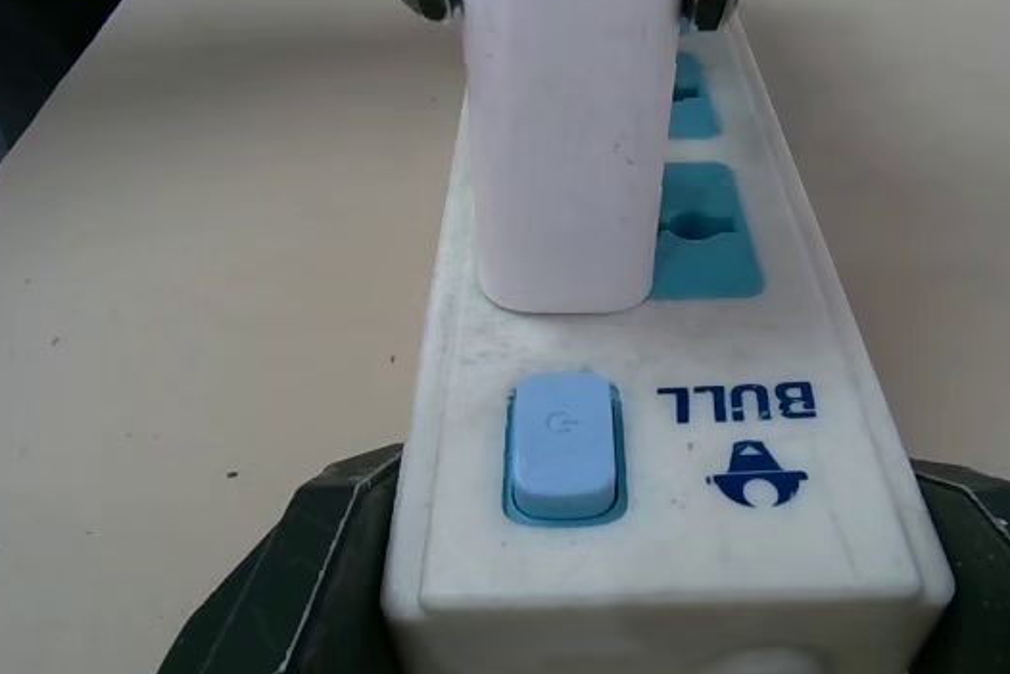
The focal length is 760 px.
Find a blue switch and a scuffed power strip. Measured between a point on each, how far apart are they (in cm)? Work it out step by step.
Blue switch: pixel (561, 421), depth ≈ 8.0 cm
Scuffed power strip: pixel (663, 521), depth ≈ 7.4 cm
Difference across the image ≈ 1.4 cm
Depth difference = 8.0 − 7.4 = 0.6 cm
Straight-line distance = √(difference across the image² + depth difference²) = √(1.4² + 0.6²) = 1.5 cm
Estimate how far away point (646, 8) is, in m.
0.072
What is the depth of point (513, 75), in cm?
7.7
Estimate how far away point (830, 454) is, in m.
0.080
